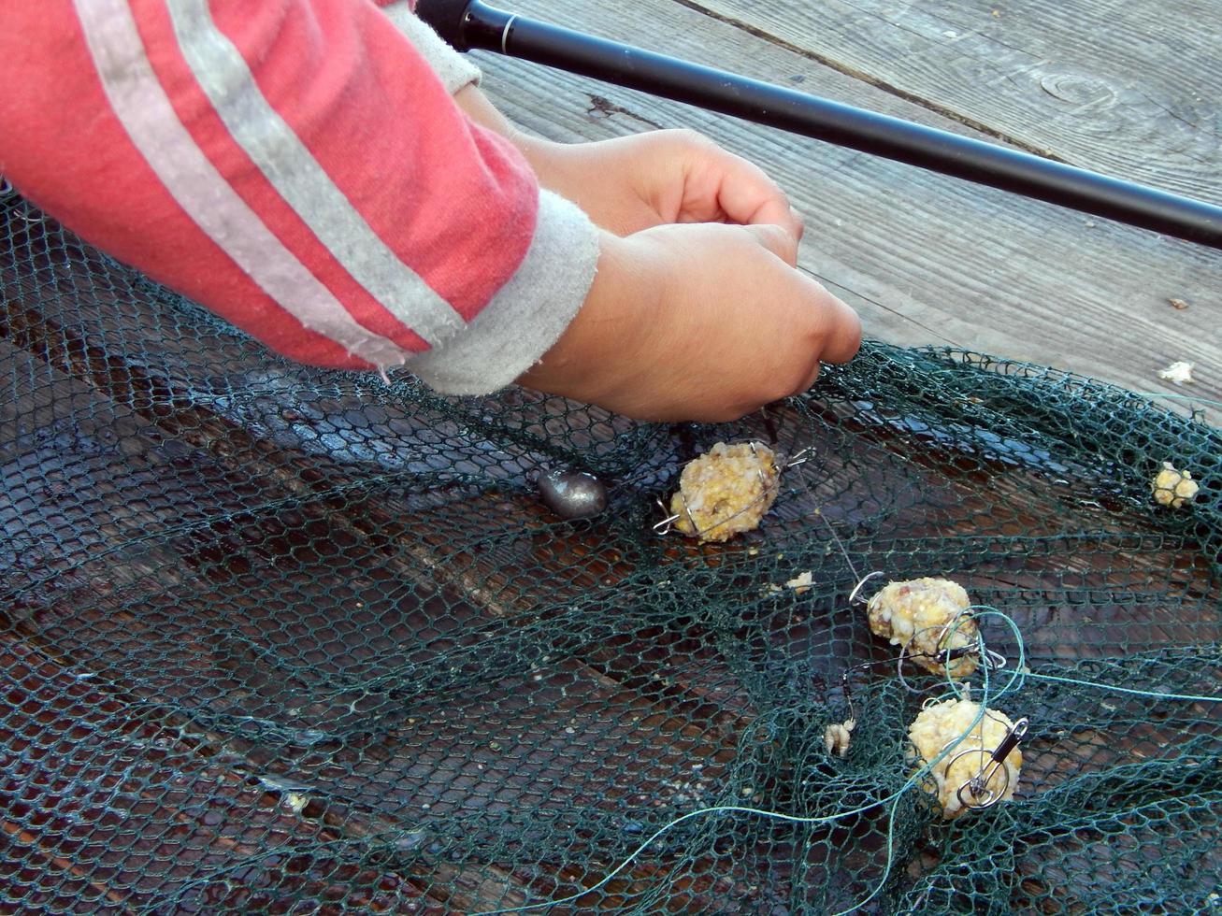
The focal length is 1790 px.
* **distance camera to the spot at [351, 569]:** 631 mm
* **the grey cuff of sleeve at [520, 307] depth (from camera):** 556 mm
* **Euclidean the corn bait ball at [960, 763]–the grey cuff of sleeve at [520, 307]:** 197 mm
